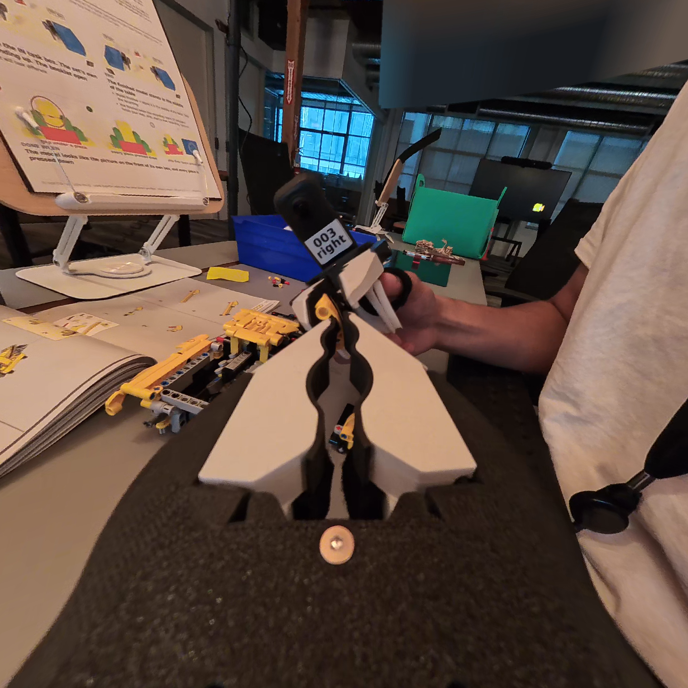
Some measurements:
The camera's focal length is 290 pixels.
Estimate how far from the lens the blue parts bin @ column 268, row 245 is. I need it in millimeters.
around 636 millimeters

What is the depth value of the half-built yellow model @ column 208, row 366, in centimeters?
around 28.0 centimeters

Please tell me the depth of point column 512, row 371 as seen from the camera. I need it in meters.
around 0.382 meters

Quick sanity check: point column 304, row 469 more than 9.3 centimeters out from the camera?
no

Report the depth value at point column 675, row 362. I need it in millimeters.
around 215 millimeters

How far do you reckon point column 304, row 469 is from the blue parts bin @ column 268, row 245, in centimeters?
around 63.8 centimeters

